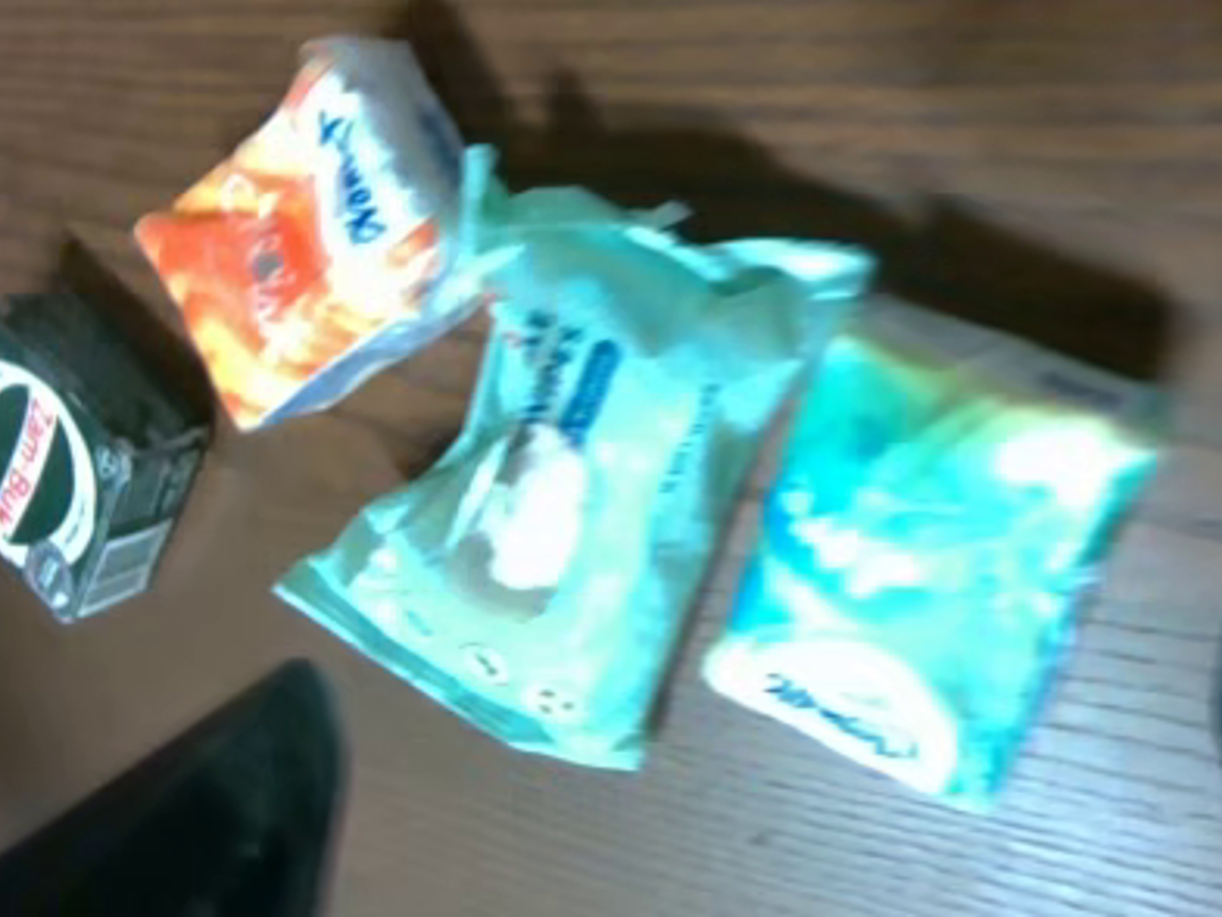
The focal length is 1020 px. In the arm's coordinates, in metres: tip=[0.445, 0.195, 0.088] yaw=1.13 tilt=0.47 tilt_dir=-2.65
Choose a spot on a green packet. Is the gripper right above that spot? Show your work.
Green packet: at (503, 578)
Where the gripper would land: (911, 523)
Offset right in the image ≈ -0.074 m
Offset up in the image ≈ -0.019 m
Image right, in the arm's axes = (cos(yaw), sin(yaw)) = (cos(1.13), sin(1.13)) = (0.427, 0.904)
Image up, in the arm's axes = (-sin(yaw), cos(yaw)) = (-0.904, 0.427)
Move = offset right × image right + offset up × image up = -0.074 × (0.427, 0.904) + (-0.019) × (-0.904, 0.427) = (-0.014, -0.075) m
New position = tip + move = (0.445, 0.195) + (-0.014, -0.075) = (0.431, 0.120) m
Distance to move = √((-0.014)² + (-0.075)²) = 0.076 m
Lined up (within 0.02 m)? 0.076 ≥ 0.02, so no
